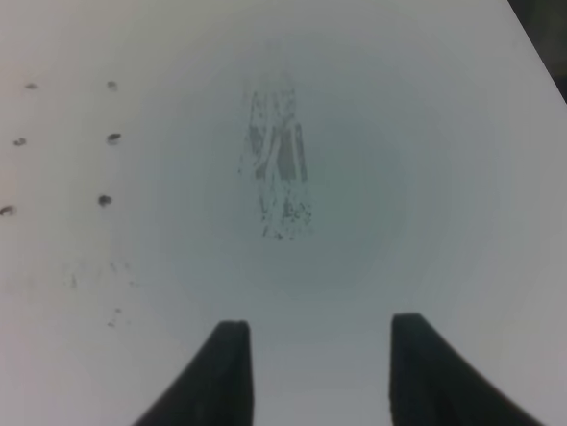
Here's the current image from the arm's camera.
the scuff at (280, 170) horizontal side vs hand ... left
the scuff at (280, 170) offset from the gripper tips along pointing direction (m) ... 0.35
